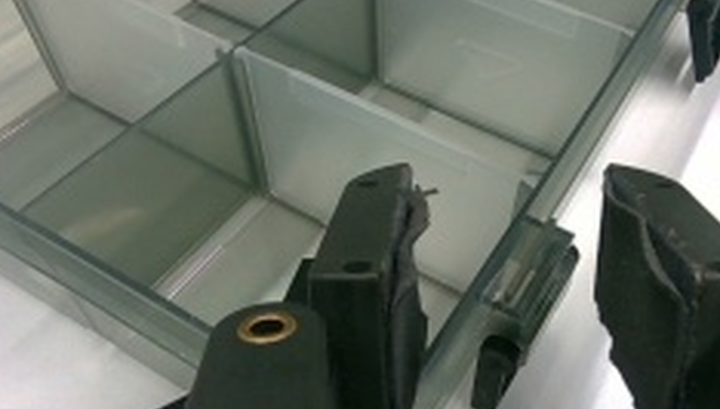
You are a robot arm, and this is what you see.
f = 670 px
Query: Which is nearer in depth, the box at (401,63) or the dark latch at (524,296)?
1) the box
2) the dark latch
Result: 2
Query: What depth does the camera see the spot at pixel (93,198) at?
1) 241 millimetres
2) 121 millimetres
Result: 2
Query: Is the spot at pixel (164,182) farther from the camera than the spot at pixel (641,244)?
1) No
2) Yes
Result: 2
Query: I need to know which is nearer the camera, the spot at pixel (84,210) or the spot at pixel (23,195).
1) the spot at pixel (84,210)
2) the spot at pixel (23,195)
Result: 1
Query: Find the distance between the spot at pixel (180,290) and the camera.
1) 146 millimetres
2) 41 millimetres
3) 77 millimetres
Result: 1
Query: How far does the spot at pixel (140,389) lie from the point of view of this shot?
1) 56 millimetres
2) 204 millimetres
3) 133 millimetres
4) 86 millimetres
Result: 3
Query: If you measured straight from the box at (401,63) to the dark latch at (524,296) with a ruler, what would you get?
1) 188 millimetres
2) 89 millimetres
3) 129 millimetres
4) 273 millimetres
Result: 2
